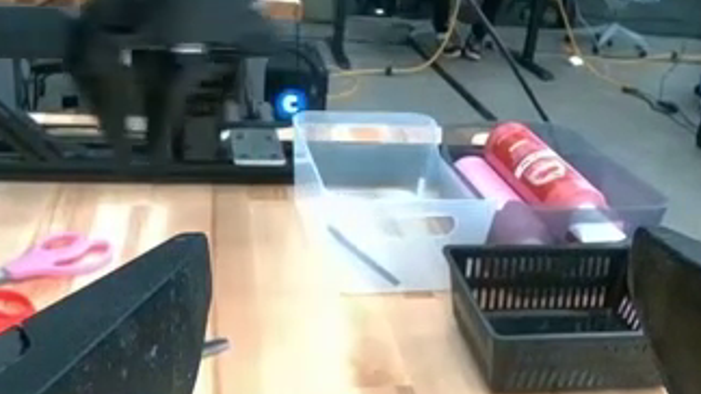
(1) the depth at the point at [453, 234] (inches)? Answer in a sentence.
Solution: The camera sees the point at [453, 234] at a depth of 20.6 in.
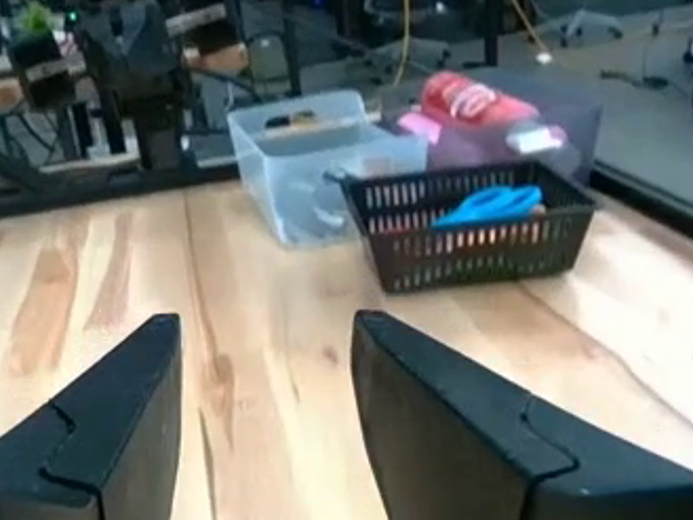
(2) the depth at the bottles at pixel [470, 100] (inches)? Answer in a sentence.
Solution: The camera sees the bottles at pixel [470, 100] at a depth of 25.4 in.
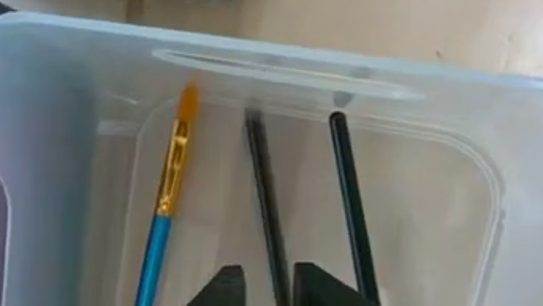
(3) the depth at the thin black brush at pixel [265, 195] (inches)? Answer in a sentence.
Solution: The camera sees the thin black brush at pixel [265, 195] at a depth of 6.7 in.
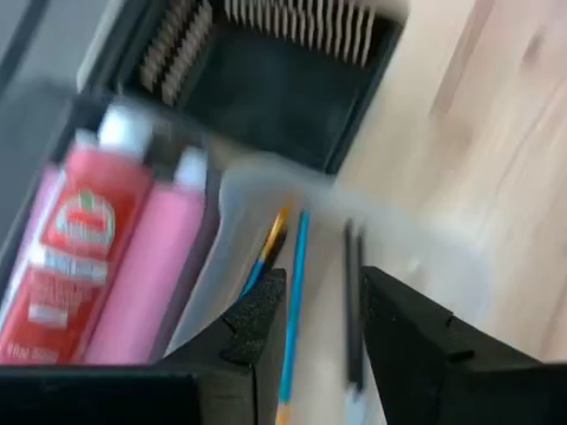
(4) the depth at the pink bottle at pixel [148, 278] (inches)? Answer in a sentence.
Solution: The camera sees the pink bottle at pixel [148, 278] at a depth of 8.9 in.
